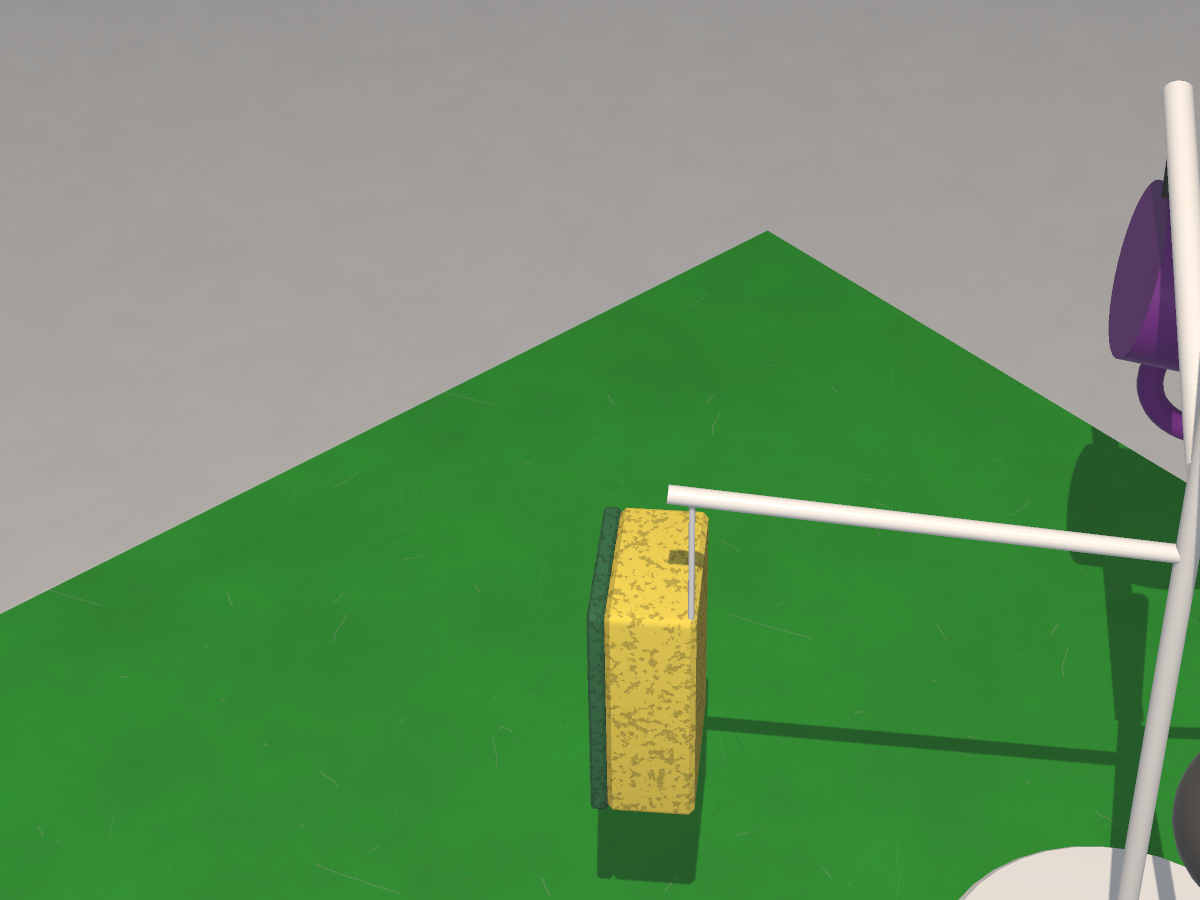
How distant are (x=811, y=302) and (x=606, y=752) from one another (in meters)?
0.48

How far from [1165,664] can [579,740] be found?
0.30 m

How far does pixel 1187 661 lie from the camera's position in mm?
1089

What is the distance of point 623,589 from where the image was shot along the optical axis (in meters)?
0.85

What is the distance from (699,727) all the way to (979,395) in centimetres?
39.5

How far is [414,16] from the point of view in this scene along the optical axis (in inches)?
121.92

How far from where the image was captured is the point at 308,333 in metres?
2.57

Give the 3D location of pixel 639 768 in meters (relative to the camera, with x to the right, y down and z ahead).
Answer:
(0.014, 0.114, 0.884)

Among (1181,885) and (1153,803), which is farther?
(1181,885)

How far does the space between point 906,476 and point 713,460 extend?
93mm

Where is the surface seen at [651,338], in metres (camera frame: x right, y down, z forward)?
(0.027, -0.058, 1.285)

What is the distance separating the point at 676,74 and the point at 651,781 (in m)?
2.16

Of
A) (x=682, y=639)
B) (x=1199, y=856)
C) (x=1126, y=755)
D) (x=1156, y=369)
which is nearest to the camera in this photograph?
(x=1199, y=856)

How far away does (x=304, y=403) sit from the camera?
247.3 centimetres

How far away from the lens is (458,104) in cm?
292.6

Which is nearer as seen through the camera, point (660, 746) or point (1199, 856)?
point (1199, 856)

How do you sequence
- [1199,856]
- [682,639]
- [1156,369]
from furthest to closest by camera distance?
[1156,369] → [682,639] → [1199,856]

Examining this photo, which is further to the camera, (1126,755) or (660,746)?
(1126,755)

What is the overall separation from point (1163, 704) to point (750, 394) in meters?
0.43

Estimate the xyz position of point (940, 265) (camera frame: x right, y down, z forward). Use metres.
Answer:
(0.363, -0.197, 2.646)

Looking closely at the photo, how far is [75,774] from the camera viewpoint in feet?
3.43

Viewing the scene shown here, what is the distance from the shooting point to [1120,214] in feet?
8.92

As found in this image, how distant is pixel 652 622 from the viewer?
2.761ft
